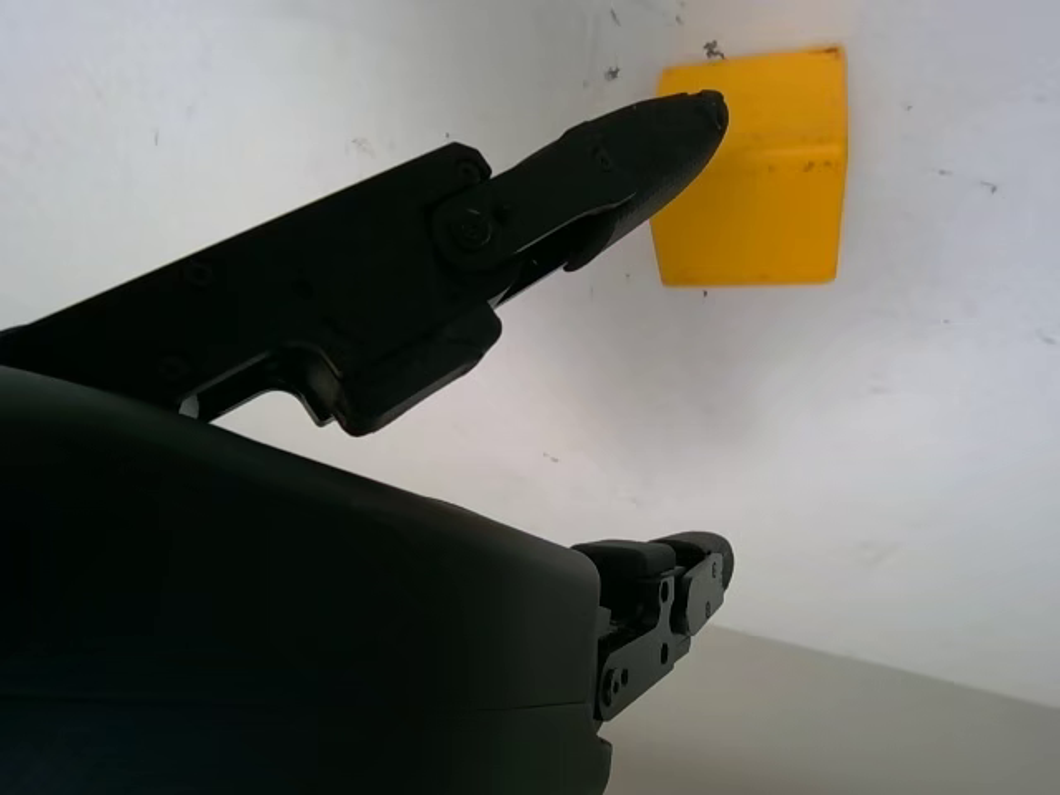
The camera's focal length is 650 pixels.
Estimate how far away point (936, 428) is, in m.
0.30
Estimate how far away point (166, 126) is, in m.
0.26
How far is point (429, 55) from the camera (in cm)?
20.8
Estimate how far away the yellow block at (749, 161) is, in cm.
17.8
